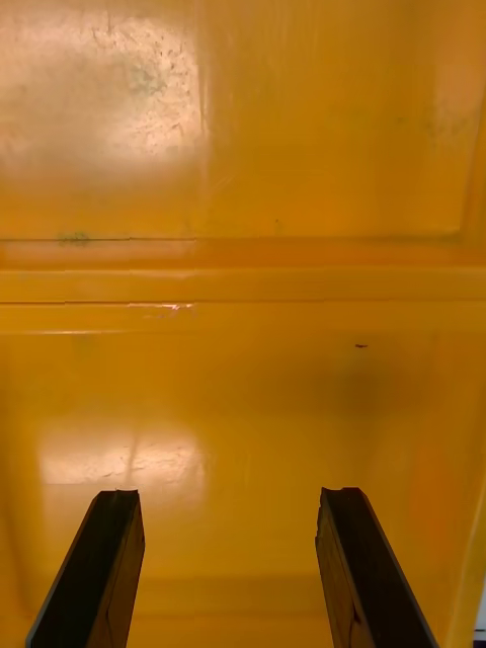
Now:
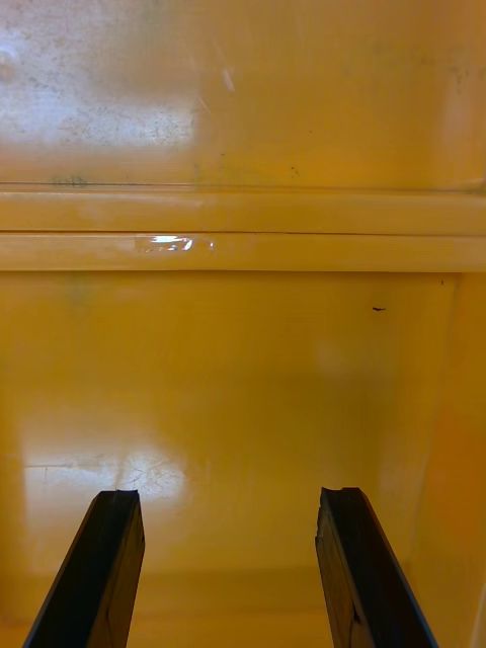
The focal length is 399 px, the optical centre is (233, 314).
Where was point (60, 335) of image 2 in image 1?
[69, 366]
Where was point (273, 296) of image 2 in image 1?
[258, 333]
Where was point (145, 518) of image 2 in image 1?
[148, 519]
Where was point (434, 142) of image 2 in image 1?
[410, 194]
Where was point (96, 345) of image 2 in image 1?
[101, 375]
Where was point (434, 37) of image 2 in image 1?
[409, 98]
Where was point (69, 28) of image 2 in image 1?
[68, 102]
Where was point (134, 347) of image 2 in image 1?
[134, 377]
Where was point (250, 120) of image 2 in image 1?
[234, 179]
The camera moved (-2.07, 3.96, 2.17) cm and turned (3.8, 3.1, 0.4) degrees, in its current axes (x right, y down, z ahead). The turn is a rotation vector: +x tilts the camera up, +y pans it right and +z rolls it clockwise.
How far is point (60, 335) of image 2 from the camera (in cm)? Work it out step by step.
In image 1: (69, 366)
Lens distortion: small
With the camera's turn undone = (69, 366) rotated by (-3.8, -3.1, -0.4) degrees = (42, 396)
Disparity in y = 396 - 335 = 61 px
Pixels from centre = 396 - 314 = 82 px
Depth = (focal length × move down - pixels from centre × move ahead) / disparity = (399 × 3.96 - 82 × 2.17) / 61 = (1580.04 - 177.94) / 61 = 1402.1 / 61 = 23.0 cm
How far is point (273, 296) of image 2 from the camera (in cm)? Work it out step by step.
In image 1: (258, 333)
Lens distortion: small
With the camera's turn undone = (258, 333) rotated by (-3.8, -3.1, -0.4) degrees = (237, 359)
Disparity in y = 359 - 296 = 63 px
Pixels from centre = 359 - 314 = 45 px
Depth = (focal length × move down - pixels from centre × move ahead) / disparity = (399 × 3.96 - 45 × 2.17) / 63 = (1580.04 - 97.65) / 63 = 1482.39 / 63 = 23.5 cm
